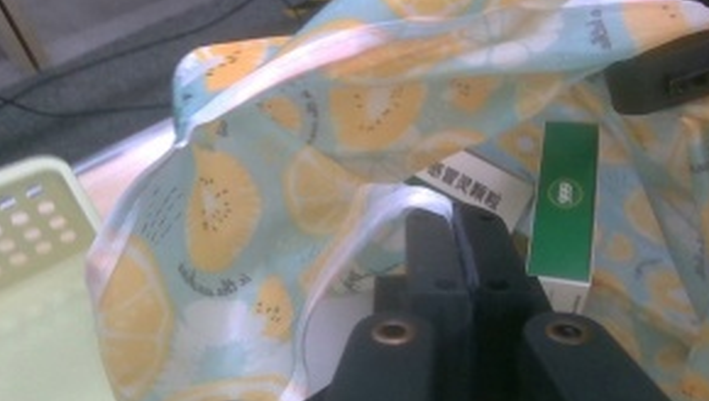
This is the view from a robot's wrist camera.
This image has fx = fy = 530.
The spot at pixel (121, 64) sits 57.8 inches from the camera.
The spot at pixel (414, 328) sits 2.7 inches from the camera.
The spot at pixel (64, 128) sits 52.5 inches from the camera.
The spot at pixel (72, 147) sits 51.2 inches from the camera.
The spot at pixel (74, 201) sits 13.6 inches from the camera.
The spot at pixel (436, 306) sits 3.0 inches from the camera.
